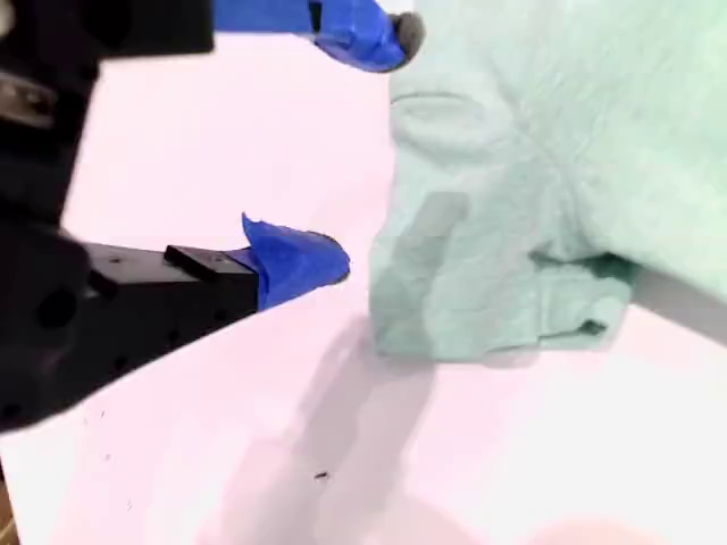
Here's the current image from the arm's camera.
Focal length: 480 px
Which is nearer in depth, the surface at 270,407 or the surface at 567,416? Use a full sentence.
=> Of the surface at 270,407 and the surface at 567,416, the camera is closer to the surface at 567,416.
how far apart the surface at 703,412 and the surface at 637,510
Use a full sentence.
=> Measured point to point, the surface at 703,412 and the surface at 637,510 are 3.0 centimetres apart.
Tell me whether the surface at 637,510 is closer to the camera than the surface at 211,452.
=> yes
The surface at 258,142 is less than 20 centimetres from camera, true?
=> no
